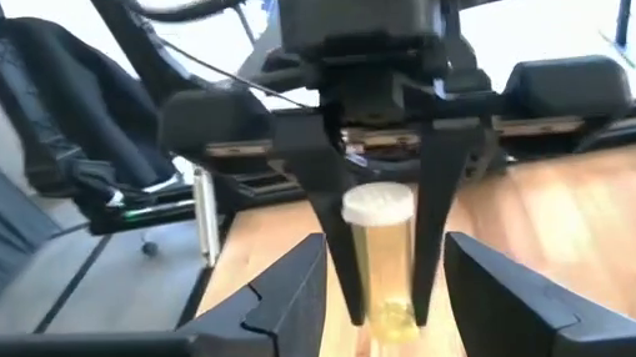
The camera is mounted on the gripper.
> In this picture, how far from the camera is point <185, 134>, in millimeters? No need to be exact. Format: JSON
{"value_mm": 172}
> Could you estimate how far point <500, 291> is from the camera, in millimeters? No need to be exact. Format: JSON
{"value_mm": 72}
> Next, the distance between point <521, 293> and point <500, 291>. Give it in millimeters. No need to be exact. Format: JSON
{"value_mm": 5}
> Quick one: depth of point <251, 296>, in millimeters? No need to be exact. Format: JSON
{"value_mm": 70}
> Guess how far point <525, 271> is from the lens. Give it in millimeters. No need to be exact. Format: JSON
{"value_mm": 77}
